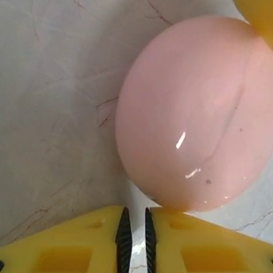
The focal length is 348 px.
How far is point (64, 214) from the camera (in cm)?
8.2
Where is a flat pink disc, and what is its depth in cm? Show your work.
Location: (200, 113)
Endpoints: (179, 209), (221, 17)
Span in pixels = √((221 − 179)² + (209 − 17)²) = 197 px
Physical span ≈ 4.5 cm
Distance from the camera = focal length × physical span / span in pixels = 348 × 4.5 / 197 = 7.9 cm
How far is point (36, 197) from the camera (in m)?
0.077
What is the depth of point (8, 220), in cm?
7.5
